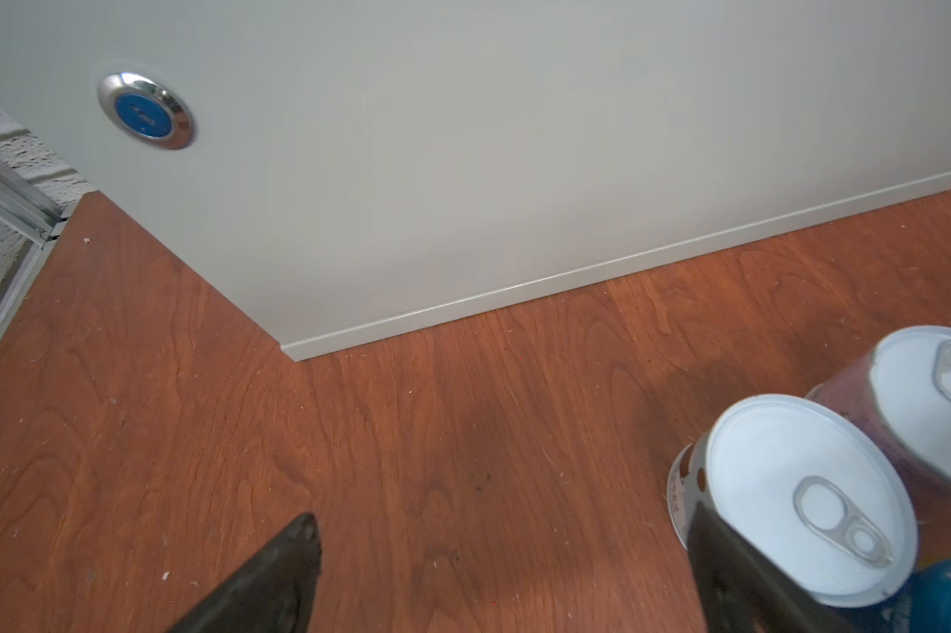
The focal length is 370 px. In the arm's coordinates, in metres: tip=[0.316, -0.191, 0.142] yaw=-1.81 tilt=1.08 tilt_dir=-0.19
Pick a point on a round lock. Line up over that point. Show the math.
Round lock: at (145, 110)
Where the gripper would land: (525, 565)
Gap right in the picture: about -0.128 m
Gap up in the picture: about 0.127 m
Picture right, in the arm's axes = (cos(yaw), sin(yaw)) = (cos(-1.81), sin(-1.81)) = (-0.237, -0.972)
Picture up, in the arm's axes = (-sin(yaw), cos(yaw)) = (0.972, -0.237)
Move = gap right * picture right + gap up * picture up = -0.128 * (-0.237, -0.972) + 0.127 * (0.972, -0.237) = (0.154, 0.094) m
Target = tip + move = (0.316, -0.191) + (0.154, 0.094) = (0.470, -0.097) m
Length of the move = sqrt(0.154^2 + 0.094^2) = 0.180 m
Lined up before moving (within 0.02 m)? 0.180 >= 0.02, so no
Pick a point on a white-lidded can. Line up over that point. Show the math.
White-lidded can: at (806, 498)
Where the gripper would land: (525, 565)
Gap right in the picture: about 0.119 m
Gap up in the picture: about 0.017 m
Picture right, in the arm's axes = (cos(yaw), sin(yaw)) = (cos(-1.81), sin(-1.81)) = (-0.237, -0.972)
Picture up, in the arm's axes = (-sin(yaw), cos(yaw)) = (0.972, -0.237)
Move = gap right * picture right + gap up * picture up = 0.119 * (-0.237, -0.972) + 0.017 * (0.972, -0.237) = (-0.012, -0.120) m
Target = tip + move = (0.316, -0.191) + (-0.012, -0.120) = (0.304, -0.311) m
Length of the move = sqrt((-0.012)^2 + (-0.120)^2) = 0.121 m
Lined up before moving (within 0.02 m)? 0.121 >= 0.02, so no
